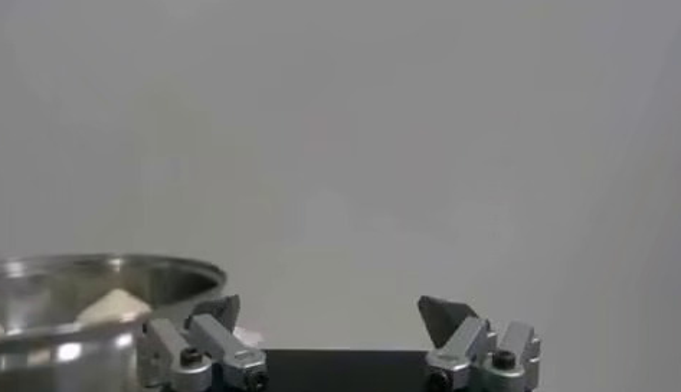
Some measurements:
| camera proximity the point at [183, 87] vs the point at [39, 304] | point at [39, 304] |
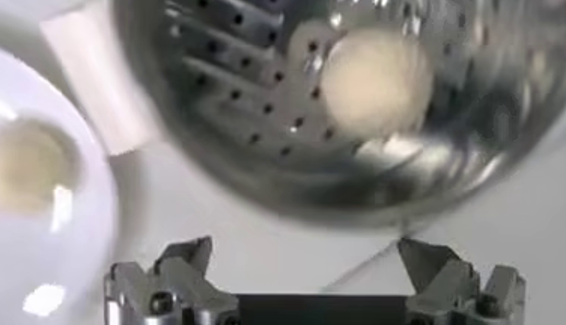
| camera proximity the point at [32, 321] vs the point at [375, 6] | point at [375, 6] |
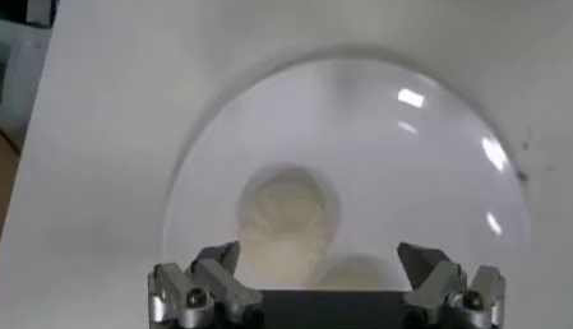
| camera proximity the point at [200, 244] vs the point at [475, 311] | point at [475, 311] |
